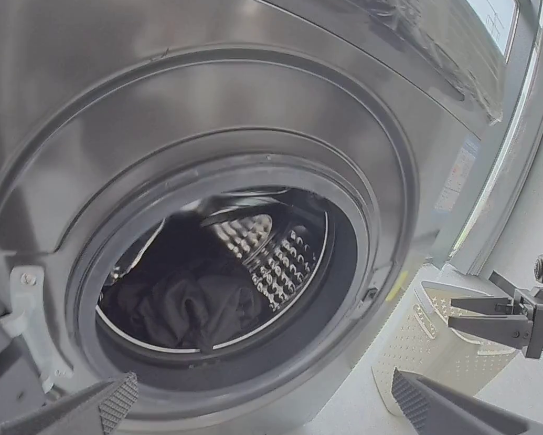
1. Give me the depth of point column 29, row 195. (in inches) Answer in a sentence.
In this image, the depth of point column 29, row 195 is roughly 4.8 inches.
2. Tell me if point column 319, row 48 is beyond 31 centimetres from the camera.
nope
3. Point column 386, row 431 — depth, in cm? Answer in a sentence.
Point column 386, row 431 sits 59.2 centimetres from the camera.
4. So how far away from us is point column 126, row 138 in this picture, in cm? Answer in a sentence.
The depth of point column 126, row 138 is 13.7 centimetres.
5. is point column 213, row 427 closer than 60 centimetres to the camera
yep
